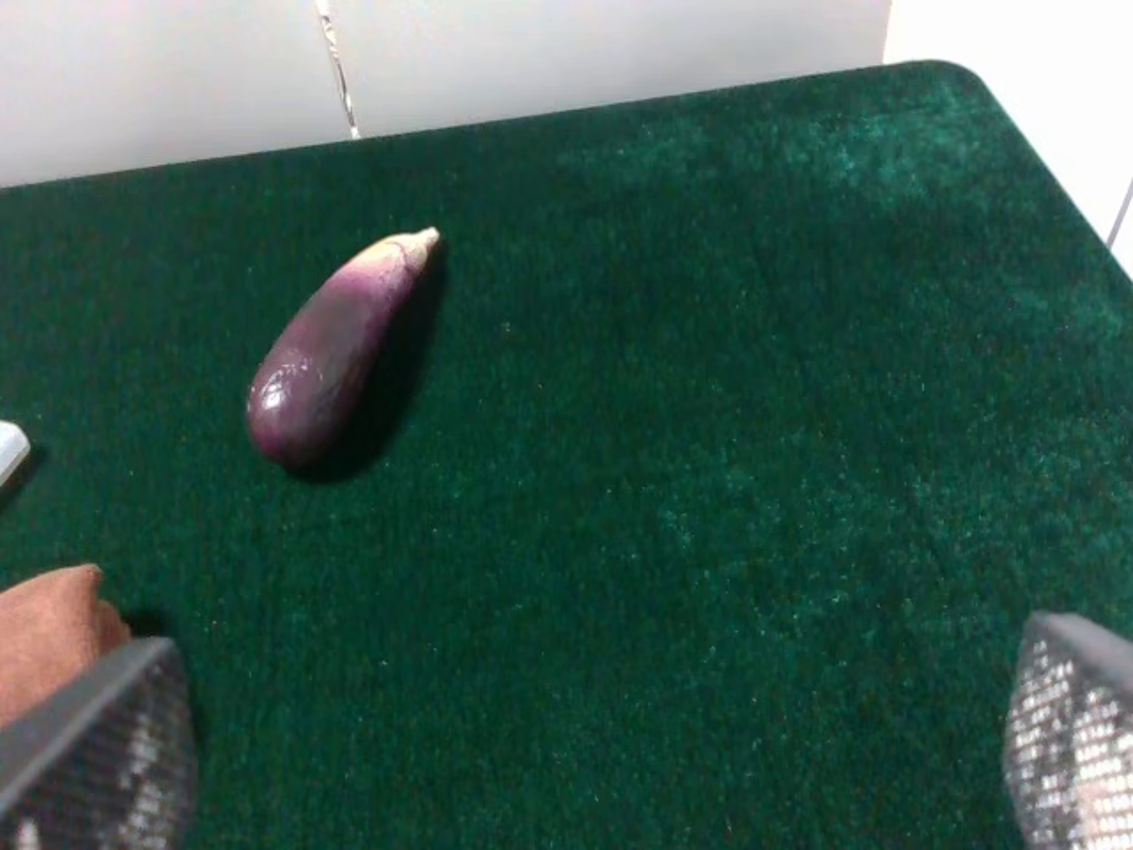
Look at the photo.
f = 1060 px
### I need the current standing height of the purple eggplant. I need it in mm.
43 mm.

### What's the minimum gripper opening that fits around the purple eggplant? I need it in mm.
40 mm.

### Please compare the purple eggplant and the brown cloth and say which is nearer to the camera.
The brown cloth.

